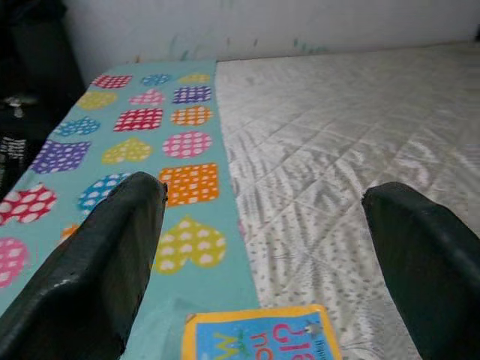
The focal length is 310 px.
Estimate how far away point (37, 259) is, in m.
0.504
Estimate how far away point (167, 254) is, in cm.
50.1
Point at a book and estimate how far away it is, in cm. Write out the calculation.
Position in the image: (295, 333)
Endpoints: (184, 332), (334, 332)
Apparent span = 334 − 184 = 150 px
Physical span ≈ 19.0 cm
Depth = focal length × physical span ÷ apparent span = 310 × 19.0 ÷ 150 = 39.3 cm
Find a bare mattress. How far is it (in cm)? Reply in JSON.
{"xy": [322, 127], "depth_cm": 82.9}
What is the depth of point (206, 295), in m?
0.437
